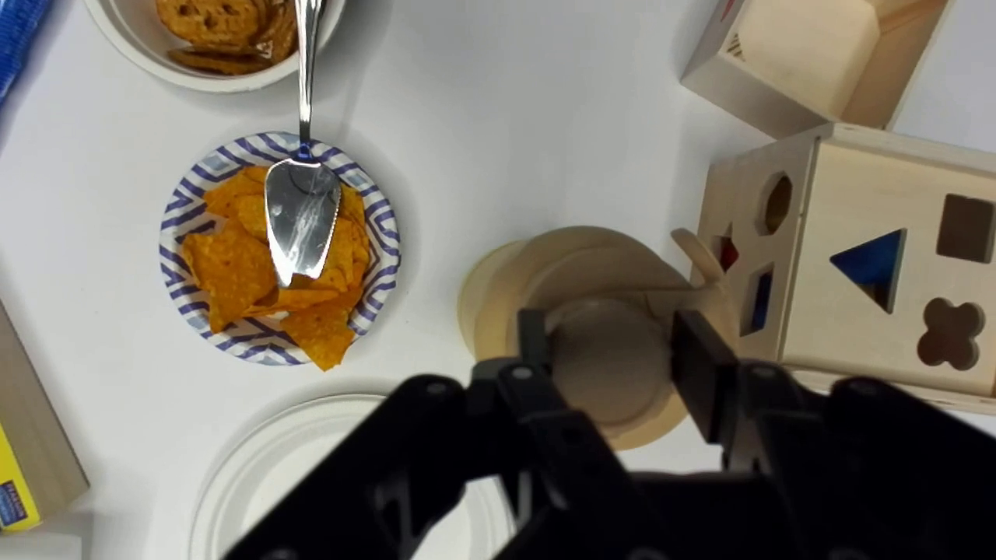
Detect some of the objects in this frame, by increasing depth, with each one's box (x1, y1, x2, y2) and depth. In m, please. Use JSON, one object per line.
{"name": "wooden shape sorter box", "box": [699, 124, 996, 413], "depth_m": 0.312}
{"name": "brown cracker", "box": [167, 48, 271, 75], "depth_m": 0.363}
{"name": "brown cracker", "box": [271, 6, 299, 65], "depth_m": 0.372}
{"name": "orange tortilla chip", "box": [183, 220, 276, 333], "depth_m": 0.374}
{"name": "brown and yellow box", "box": [0, 303, 89, 532], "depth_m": 0.376}
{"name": "orange tortilla chip", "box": [280, 298, 355, 370], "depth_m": 0.377}
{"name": "orange tortilla chip", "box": [204, 166, 267, 218], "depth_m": 0.378}
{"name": "patterned paper plate", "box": [159, 132, 401, 366], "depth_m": 0.382}
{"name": "orange tortilla chip", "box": [233, 194, 268, 243], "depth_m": 0.384}
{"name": "orange tortilla chip", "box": [243, 289, 342, 317], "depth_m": 0.389}
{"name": "orange tortilla chip", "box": [311, 219, 355, 292], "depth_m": 0.394}
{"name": "orange tortilla chip", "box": [339, 184, 365, 225], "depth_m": 0.396}
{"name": "white plate", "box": [189, 394, 514, 560], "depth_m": 0.411}
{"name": "open wooden box", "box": [682, 0, 954, 138], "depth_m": 0.436}

